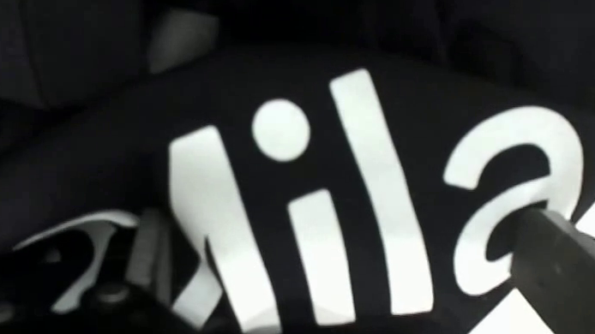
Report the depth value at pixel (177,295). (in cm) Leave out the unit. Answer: 13.3
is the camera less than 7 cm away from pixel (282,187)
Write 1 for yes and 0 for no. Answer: 0
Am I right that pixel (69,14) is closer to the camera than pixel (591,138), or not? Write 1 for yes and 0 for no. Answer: 1
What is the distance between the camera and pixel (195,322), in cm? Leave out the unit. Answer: 13.4
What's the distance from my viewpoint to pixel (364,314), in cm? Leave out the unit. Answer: 14.5
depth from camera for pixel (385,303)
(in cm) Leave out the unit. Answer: 14.4
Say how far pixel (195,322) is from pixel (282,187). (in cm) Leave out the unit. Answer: 3.6
